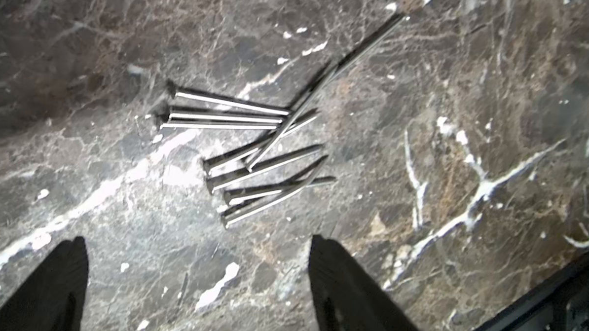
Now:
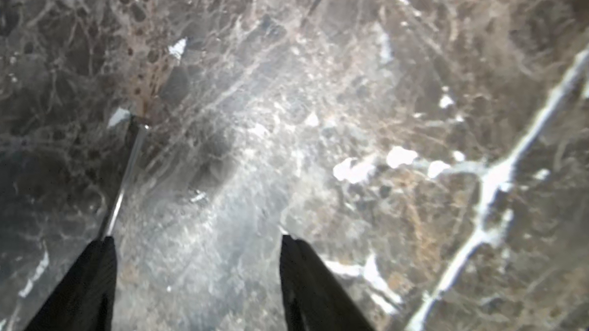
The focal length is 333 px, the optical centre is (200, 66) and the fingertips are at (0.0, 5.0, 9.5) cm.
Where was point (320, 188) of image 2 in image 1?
[429, 122]
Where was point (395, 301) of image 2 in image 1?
[419, 222]
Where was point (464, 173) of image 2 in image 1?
[476, 172]
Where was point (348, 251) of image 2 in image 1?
[420, 169]
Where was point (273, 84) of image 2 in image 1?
[443, 50]
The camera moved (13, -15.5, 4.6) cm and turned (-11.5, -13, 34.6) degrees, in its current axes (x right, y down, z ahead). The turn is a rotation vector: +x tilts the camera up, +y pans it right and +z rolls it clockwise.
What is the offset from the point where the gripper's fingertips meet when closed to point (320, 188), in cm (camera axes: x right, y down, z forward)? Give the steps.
Match in image 1: (429, 122)
Lens distortion: small
Corrected for the turn = (429, 122) rotated by (11.5, 13, -34.6) degrees = (536, -138)
Disparity in y = -138 - 188 = -326 px
Pixels from centre = -138 - 66 = -204 px
Depth = (focal length × move down - pixels from centre × move ahead) / disparity = (333 × (-15.5) - (-204) × 4.6) / (-326) = (-5161.5 - (-938.4)) / (-326) = -4223.1 / (-326) = 13.0 cm
Right of the camera ≈ 4.7 cm
Down from the camera ≈ 4.4 cm
Offset = (right, down, depth) - fingertips = (4.7, 4.4, 13.0) - (0.0, 5.0, 9.5) = (4.7, -0.6, 3.5) cm
Between the fingers? no
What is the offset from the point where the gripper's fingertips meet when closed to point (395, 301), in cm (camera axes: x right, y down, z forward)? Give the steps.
Match in image 1: (419, 222)
Lens distortion: small
Corrected for the turn = (419, 222) rotated by (11.5, 13, -34.6) degrees = (579, -25)
Disparity in y = -25 - 301 = -326 px
Pixels from centre = -25 - 66 = -91 px
Depth = (focal length × move down - pixels from centre × move ahead) / disparity = (333 × (-15.5) - (-91) × 4.6) / (-326) = (-5161.5 - (-418.6)) / (-326) = -4742.9 / (-326) = 14.5 cm
Right of the camera ≈ 8.5 cm
Down from the camera ≈ 9.6 cm
Offset = (right, down, depth) - fingertips = (8.5, 9.6, 14.5) - (0.0, 5.0, 9.5) = (8.5, 4.6, 5.0) cm
Between the fingers? no
